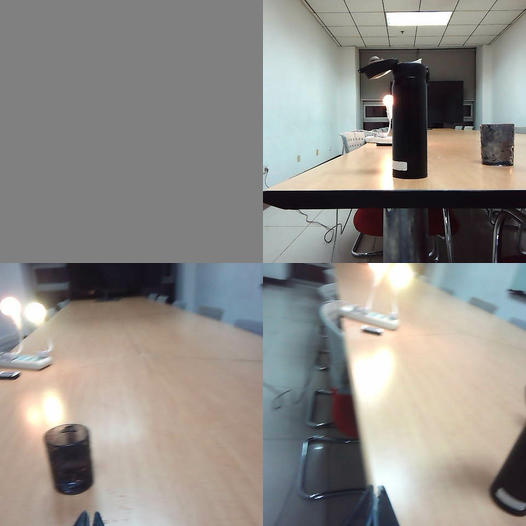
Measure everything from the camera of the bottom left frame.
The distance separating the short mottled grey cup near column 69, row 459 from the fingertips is 354 mm.
